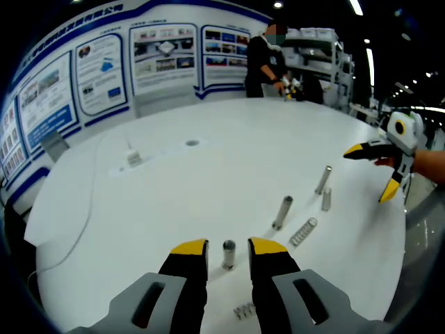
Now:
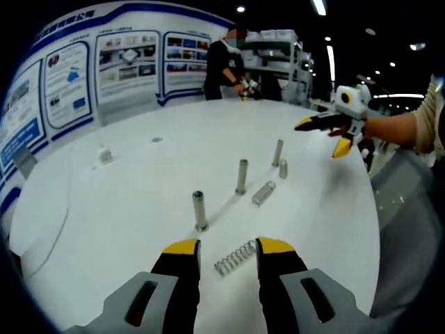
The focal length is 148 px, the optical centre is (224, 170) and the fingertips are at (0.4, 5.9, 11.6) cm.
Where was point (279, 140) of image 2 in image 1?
[327, 167]
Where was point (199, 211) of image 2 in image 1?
[229, 258]
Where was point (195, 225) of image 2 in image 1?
[222, 264]
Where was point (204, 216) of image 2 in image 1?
[232, 261]
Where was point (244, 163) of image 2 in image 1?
[288, 202]
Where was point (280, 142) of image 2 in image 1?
[328, 169]
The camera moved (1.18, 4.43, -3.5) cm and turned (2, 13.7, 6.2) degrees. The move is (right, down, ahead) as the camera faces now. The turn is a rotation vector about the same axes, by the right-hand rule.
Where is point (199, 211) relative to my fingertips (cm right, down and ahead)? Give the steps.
Match in image 1: (229, 258)
Lens distortion: too large to triangulate
Depth by eye ~ 15.3 cm
Right of the camera ~ -2.7 cm
Down from the camera ~ 4.5 cm
From the fingertips = (right, down, depth) - fingertips = (-2.7, 4.5, 15.3) - (0.4, 5.9, 11.6) = (-3.1, -1.4, 3.7) cm
Between the fingers? no
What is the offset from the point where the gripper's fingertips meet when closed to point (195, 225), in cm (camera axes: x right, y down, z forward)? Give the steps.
Match in image 1: (222, 264)
Lens distortion: too large to triangulate
Depth by eye ~ 18.0 cm
Right of the camera ~ -3.9 cm
Down from the camera ~ 7.2 cm
From the fingertips = (right, down, depth) - fingertips = (-3.9, 7.2, 18.0) - (0.4, 5.9, 11.6) = (-4.3, 1.3, 6.4) cm
Between the fingers? no
